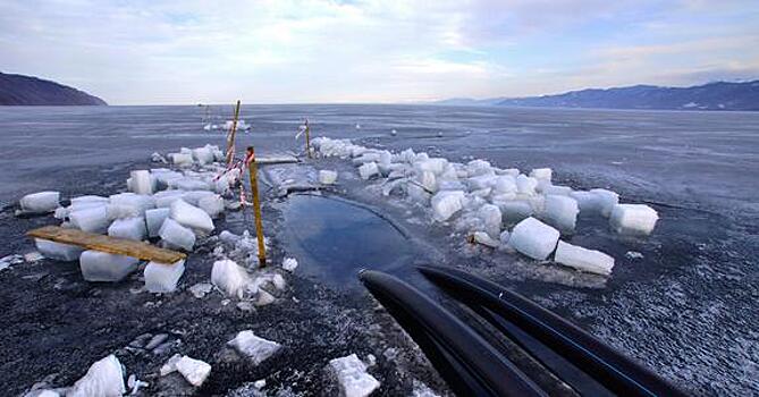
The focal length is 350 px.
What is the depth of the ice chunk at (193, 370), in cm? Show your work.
Edge pixels: (179, 358), (206, 379)
Physical span: about 23.0 cm
Span in the image = sqrt((206 - 179)^2 + (379 - 358)^2) = 34 px
Distance from the camera = focal length * physical span / span in the image = 350 * 23.0 / 34 = 236.8 cm
